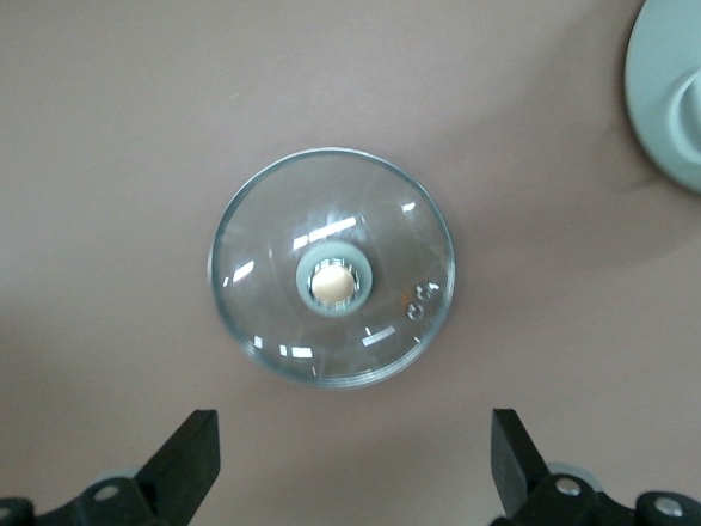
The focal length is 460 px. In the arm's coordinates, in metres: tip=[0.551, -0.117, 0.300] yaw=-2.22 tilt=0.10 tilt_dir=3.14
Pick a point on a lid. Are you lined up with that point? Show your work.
Lid: at (332, 265)
Going straight down, the gripper lands at: (356, 262)
Offset right in the picture ≈ -0.022 m
Offset up in the picture ≈ 0.001 m
Picture right, in the arm's axes = (cos(yaw), sin(yaw)) = (cos(-2.22), sin(-2.22)) = (-0.605, -0.797)
Picture up, in the arm's axes = (-sin(yaw), cos(yaw)) = (0.797, -0.605)
Move = offset right * picture right + offset up * picture up = -0.022 * (-0.605, -0.797) + 0.001 * (0.797, -0.605) = (0.014, 0.017) m
Target = tip + move = (0.551, -0.117) + (0.014, 0.017) = (0.565, -0.100) m
Length of the move = sqrt(0.014^2 + 0.017^2) = 0.022 m
Lined up (within 0.02 m)? 0.022 >= 0.02, so no
